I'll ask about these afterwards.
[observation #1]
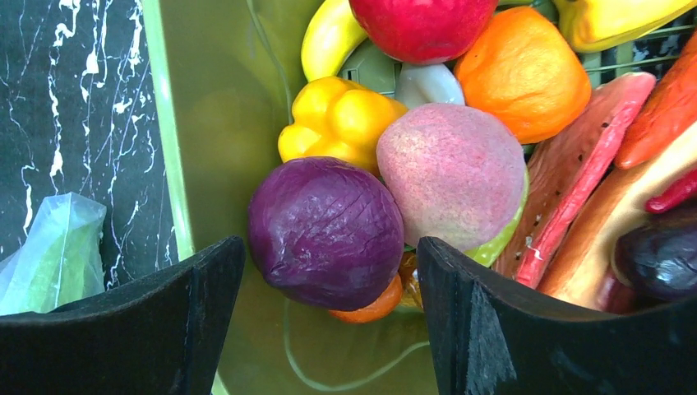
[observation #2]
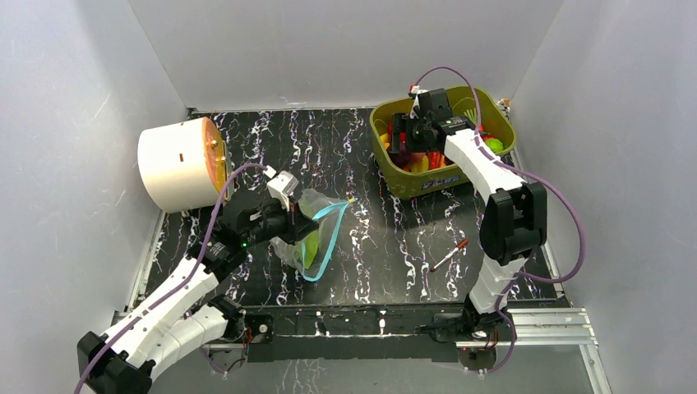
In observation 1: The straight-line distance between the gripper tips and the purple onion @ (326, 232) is 0.013 meters.
